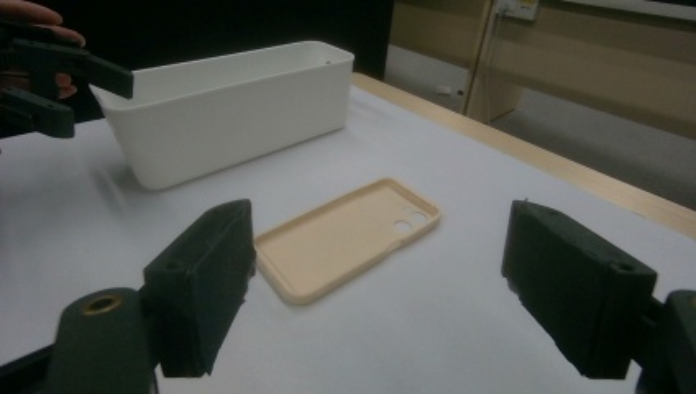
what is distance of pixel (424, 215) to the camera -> 34.3 cm.
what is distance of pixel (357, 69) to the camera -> 124.1 cm.
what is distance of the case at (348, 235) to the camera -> 31.8 cm.
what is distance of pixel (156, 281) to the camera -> 6.2 cm.
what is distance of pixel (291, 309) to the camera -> 25.7 cm.
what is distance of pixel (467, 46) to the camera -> 152.6 cm.
